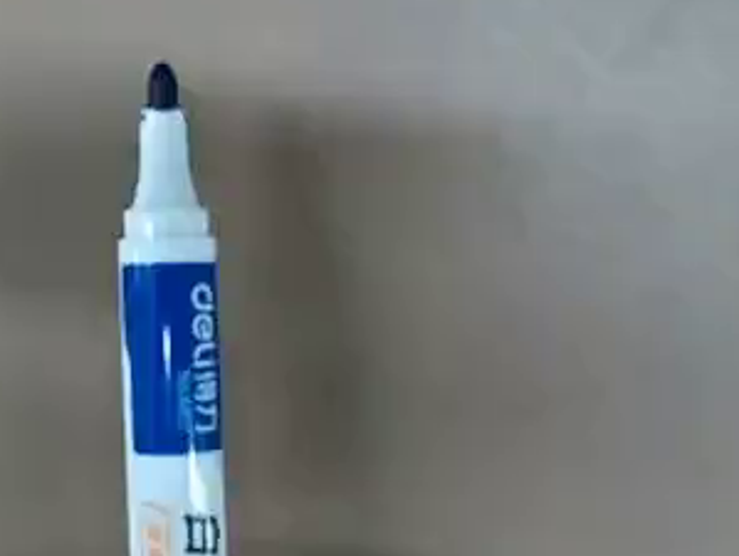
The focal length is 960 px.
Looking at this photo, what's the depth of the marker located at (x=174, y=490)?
Somewhere near 13.1 cm.
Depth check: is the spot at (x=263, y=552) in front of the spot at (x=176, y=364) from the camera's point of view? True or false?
false
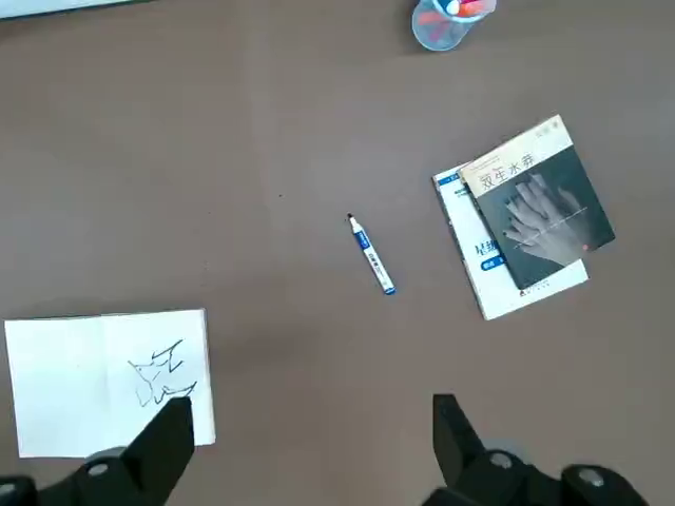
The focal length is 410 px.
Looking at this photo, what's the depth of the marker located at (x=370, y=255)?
Somewhere near 61.3 cm.
